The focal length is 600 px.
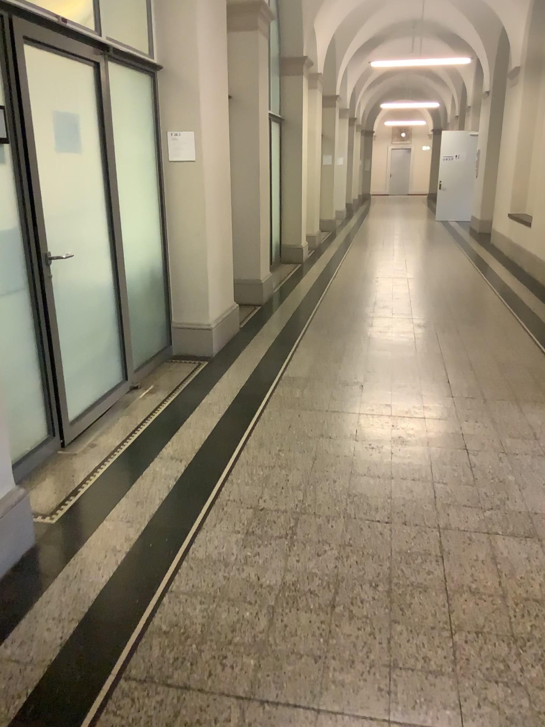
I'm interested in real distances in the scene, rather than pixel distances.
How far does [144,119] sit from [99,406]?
87.3 inches

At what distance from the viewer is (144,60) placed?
4.23 meters

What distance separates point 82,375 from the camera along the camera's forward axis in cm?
356

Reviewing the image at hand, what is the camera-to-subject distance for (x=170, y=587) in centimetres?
224

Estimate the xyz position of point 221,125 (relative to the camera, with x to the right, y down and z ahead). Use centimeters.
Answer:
(-38, -176, 461)

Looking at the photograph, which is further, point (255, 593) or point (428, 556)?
point (428, 556)

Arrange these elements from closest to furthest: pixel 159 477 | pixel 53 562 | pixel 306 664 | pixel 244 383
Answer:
1. pixel 306 664
2. pixel 53 562
3. pixel 159 477
4. pixel 244 383

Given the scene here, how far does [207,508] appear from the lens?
276 centimetres

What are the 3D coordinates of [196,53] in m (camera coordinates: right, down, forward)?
(-0.54, -2.16, 4.34)

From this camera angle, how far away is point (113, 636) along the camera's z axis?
201cm

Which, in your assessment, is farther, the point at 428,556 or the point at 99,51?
the point at 99,51

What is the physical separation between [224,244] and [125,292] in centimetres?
116

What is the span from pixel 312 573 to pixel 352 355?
2797 mm

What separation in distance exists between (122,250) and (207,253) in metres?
0.86

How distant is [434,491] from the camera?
2885mm

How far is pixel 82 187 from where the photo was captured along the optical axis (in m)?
3.47

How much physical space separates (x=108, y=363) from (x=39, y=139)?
4.83 feet

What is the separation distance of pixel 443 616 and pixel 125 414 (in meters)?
2.38

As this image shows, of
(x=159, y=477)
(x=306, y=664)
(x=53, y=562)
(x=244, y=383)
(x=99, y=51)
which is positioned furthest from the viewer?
(x=244, y=383)

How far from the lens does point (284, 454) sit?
3.29 metres

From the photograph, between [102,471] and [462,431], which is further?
[462,431]

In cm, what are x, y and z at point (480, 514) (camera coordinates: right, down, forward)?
(93, 70, 269)

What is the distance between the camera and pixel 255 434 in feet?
11.6
